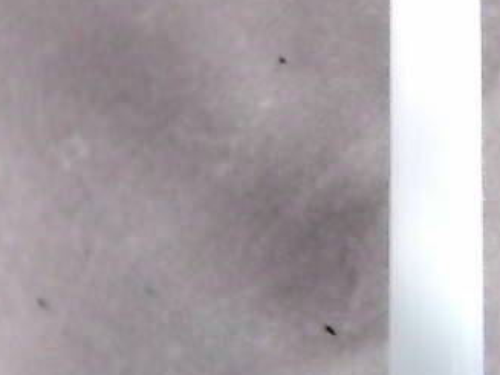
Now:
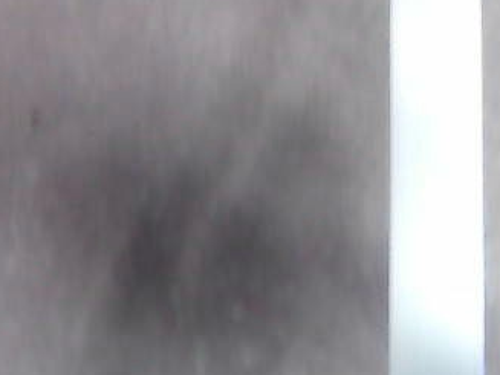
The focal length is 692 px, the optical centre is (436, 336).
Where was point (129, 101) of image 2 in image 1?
[371, 64]
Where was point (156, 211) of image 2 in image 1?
[365, 160]
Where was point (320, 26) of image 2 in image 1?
out of view
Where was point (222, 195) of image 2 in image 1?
hidden
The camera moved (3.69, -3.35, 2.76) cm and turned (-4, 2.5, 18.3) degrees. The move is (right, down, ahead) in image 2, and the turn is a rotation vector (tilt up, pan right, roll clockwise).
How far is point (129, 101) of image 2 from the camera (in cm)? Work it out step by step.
In image 1: (371, 64)
Lens distortion: small
With the camera's turn undone = (371, 64) rotated by (4, -2.5, -18.3) degrees = (245, 46)
Parallax in x = 245 − 129 = 116 px
Pixels from centre = 245 − 436 = -191 px
Depth = (focal length × move right − pixels from centre × move ahead) ÷ parallax = (692 × 3.69 − (-191) × 2.76) ÷ 116 = (2553.48 − (-527.16)) ÷ 116 = 3080.64 ÷ 116 = 26.6 cm
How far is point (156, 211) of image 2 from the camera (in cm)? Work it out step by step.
In image 1: (365, 160)
Lens distortion: small
With the camera's turn undone = (365, 160) rotated by (4, -2.5, -18.3) degrees = (272, 144)
Parallax in x = 272 − 156 = 116 px
Pixels from centre = 272 − 436 = -164 px
Depth = (focal length × move right − pixels from centre × move ahead) ÷ parallax = (692 × 3.69 − (-164) × 2.76) ÷ 116 = (2553.48 − (-452.64)) ÷ 116 = 3006.12 ÷ 116 = 25.9 cm
